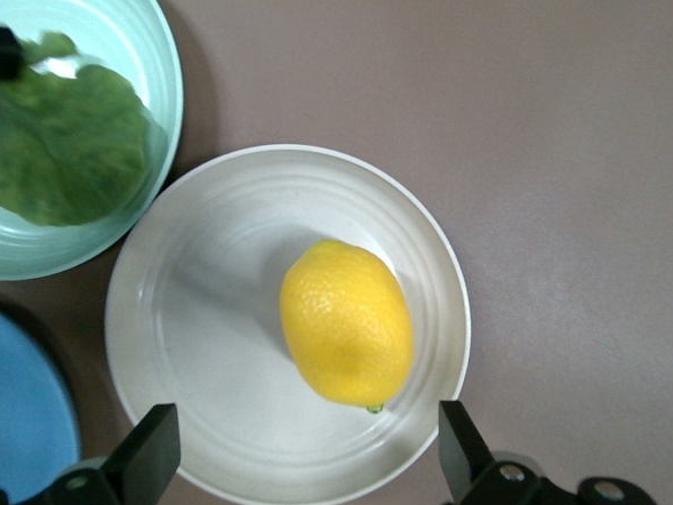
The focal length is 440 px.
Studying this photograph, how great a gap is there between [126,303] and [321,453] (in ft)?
0.458

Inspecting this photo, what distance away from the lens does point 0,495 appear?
100 millimetres

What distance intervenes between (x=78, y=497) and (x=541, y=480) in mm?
105

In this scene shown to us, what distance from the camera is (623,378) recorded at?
0.839ft

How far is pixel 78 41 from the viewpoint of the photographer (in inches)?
10.13

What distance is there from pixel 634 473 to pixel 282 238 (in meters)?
0.248

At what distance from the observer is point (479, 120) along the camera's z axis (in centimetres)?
25.4

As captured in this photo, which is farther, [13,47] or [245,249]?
[245,249]

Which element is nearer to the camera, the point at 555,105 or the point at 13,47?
the point at 13,47

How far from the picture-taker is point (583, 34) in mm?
250

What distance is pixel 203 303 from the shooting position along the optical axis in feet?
0.852

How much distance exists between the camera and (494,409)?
0.259m

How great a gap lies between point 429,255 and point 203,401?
6.09 inches

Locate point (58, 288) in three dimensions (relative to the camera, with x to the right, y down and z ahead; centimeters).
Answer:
(-16.8, 2.2, 26.7)

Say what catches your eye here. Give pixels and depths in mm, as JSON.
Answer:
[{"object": "lemon", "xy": [346, 325], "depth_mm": 196}, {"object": "beige plate", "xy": [211, 315], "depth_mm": 260}]

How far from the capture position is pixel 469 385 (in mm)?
260

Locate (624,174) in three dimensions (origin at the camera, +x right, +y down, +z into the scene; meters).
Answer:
(0.166, -0.045, 0.252)
